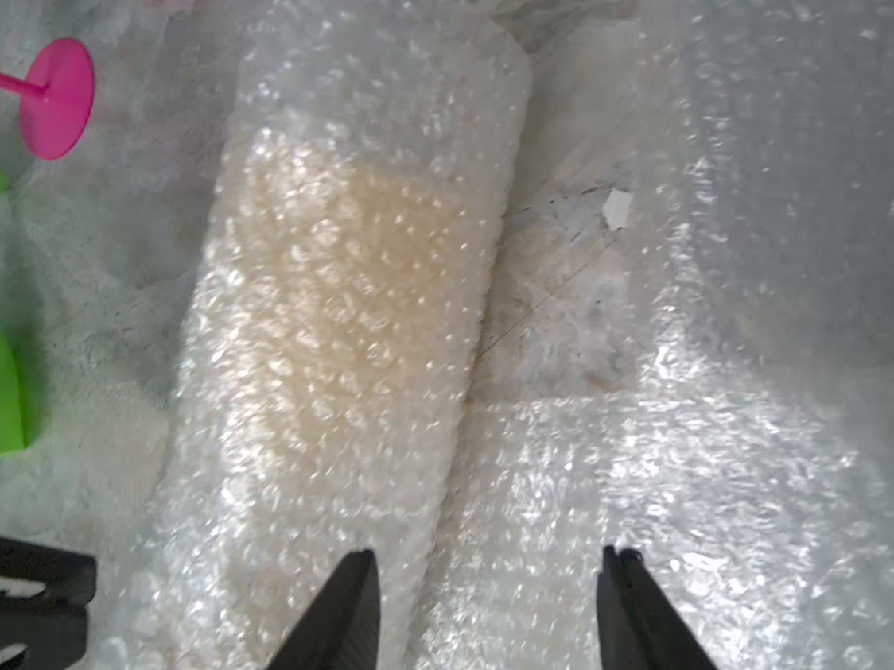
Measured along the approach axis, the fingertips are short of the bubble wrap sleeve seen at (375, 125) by 9 centimeters.
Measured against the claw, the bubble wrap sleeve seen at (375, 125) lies left.
